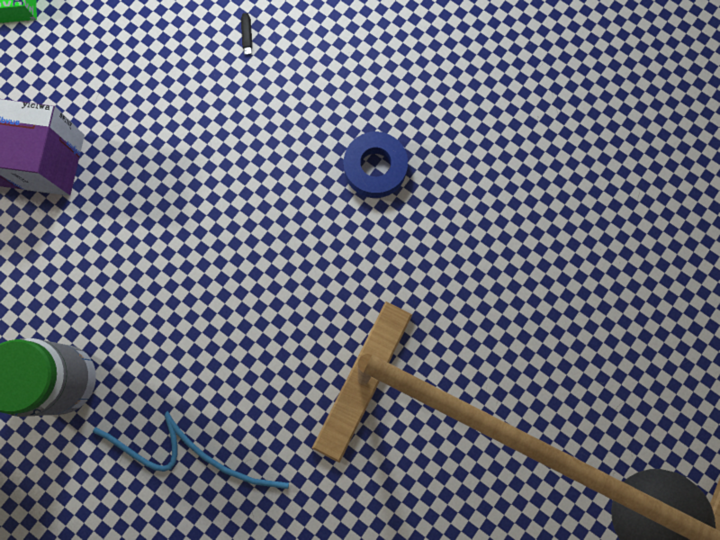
Input: Would you say the ball at (668, 493) or the plug at (247, 33) is farther from the camera?
Output: the plug
Input: Taking depth into account, what's the distance between the point at (548, 224) and the point at (84, 411)? (Unit: cm) Roughly is fine.
Output: approx. 50 centimetres
Input: Can you tell how far the point at (84, 411) is from the camera? (Unit: cm) Roughly is fine.
Output: approx. 65 centimetres
Input: Depth estimate for the jar at (43, 378), please. (Unit: cm) Roughly is fine.
Output: approx. 56 centimetres
Input: Please tell me the depth of the point at (4, 386) as seen from the camera. (Unit: cm) Roughly is fine.
Output: approx. 56 centimetres
Input: From the camera, how far is the point at (351, 417)? (Unit: cm) Roughly is fine.
Output: approx. 64 centimetres
Input: Compute the depth of the point at (247, 403) in camera coordinates. (Unit: cm) Roughly is fine.
Output: approx. 65 centimetres
Input: Say the depth of the point at (13, 400). (Unit: cm) Roughly is fine.
Output: approx. 56 centimetres
